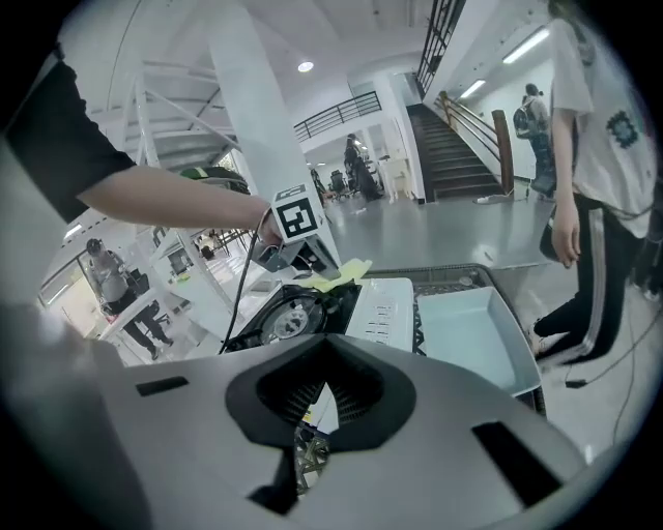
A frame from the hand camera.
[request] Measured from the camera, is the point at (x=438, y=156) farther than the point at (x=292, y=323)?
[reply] yes
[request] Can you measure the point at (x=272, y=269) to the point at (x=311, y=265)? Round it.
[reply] 0.08 m
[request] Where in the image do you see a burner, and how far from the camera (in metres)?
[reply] (x=279, y=317), 0.30 m
